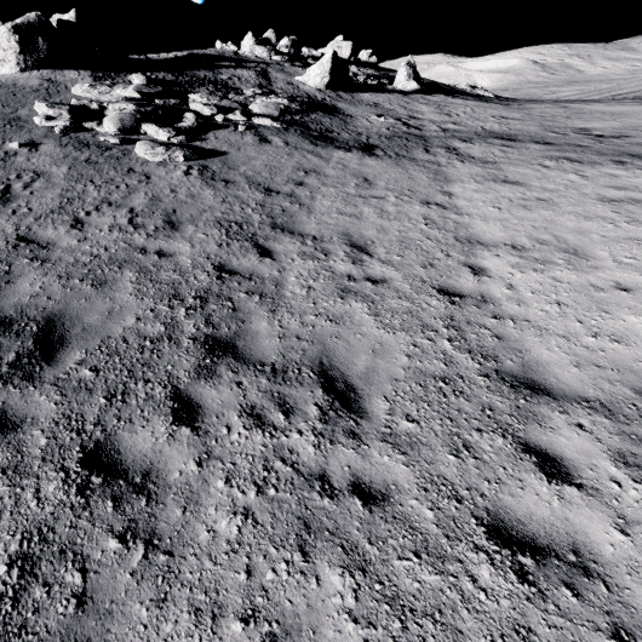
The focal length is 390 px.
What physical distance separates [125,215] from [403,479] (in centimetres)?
812

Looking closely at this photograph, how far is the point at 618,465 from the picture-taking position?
429 centimetres

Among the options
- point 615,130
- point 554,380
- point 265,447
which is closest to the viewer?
point 265,447

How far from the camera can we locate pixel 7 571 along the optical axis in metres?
3.18

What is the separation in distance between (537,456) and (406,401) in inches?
58.4

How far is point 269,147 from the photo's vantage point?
1349 centimetres

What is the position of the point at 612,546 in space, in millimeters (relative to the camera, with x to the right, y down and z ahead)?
(2611, 2034, 3645)

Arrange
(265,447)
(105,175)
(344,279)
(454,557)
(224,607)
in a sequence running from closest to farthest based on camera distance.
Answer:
(224,607) < (454,557) < (265,447) < (344,279) < (105,175)

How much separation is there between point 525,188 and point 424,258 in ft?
16.4

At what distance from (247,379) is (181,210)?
573cm

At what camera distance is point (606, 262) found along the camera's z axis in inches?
292

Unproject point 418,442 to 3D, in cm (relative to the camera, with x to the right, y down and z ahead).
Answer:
(109, 138, 447)

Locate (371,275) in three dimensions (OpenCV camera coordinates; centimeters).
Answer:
(93, -86, 737)

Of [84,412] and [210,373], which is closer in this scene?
[84,412]

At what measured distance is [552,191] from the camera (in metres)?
10.4

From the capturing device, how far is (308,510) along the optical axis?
12.5 feet

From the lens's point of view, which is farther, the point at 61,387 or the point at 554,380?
the point at 554,380

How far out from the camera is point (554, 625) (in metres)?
3.16

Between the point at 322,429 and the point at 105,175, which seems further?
the point at 105,175

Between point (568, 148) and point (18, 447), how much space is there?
17.0m

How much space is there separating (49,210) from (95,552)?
8.11 metres

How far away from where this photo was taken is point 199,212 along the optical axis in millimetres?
9078

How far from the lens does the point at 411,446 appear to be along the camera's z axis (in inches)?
174
